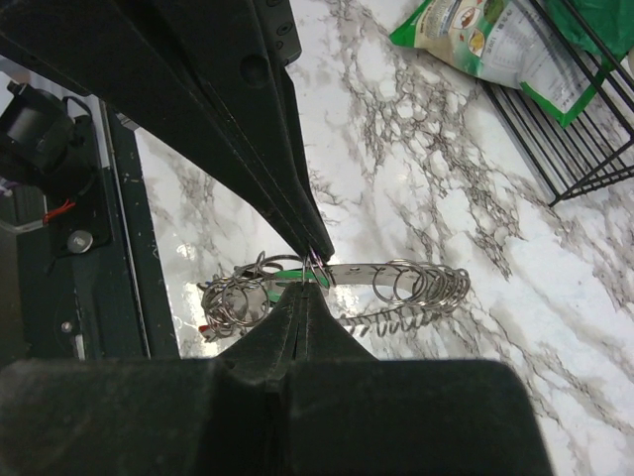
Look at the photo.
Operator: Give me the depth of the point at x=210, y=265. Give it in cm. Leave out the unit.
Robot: 46.1
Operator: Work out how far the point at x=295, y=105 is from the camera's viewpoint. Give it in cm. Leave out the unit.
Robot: 17.0
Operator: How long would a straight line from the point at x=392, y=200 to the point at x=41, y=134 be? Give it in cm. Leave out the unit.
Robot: 38.8
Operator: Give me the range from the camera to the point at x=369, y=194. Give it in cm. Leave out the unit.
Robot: 48.8
